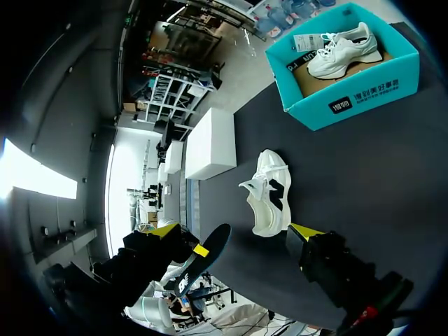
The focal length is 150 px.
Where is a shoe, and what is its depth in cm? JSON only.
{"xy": [269, 192], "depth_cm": 42.0}
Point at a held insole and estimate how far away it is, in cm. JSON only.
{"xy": [201, 267], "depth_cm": 30.8}
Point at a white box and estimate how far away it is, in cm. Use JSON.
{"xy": [211, 143], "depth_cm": 64.2}
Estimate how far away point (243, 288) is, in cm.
55.5
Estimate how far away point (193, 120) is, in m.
3.934
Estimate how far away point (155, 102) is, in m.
3.208
